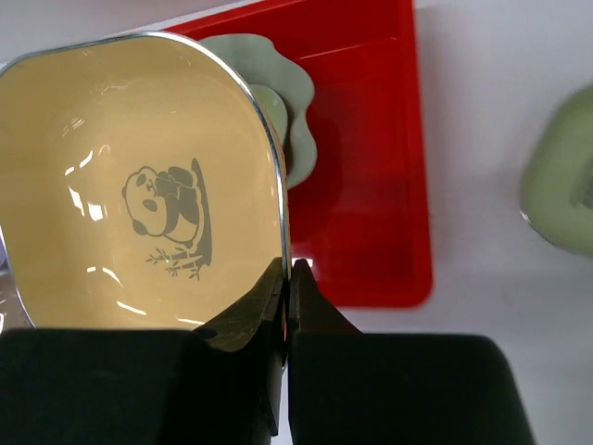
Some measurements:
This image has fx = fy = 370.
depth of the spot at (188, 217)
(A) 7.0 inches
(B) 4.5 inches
A
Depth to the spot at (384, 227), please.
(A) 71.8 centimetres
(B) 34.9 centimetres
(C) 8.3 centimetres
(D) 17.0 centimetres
B
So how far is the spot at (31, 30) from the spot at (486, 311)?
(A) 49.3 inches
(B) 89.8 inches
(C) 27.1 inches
C
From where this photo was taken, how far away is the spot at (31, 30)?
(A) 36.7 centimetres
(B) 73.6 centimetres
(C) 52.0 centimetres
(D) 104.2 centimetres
C
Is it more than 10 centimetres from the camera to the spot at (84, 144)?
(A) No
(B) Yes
B
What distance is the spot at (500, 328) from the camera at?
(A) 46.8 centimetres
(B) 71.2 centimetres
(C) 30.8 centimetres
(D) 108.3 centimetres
C
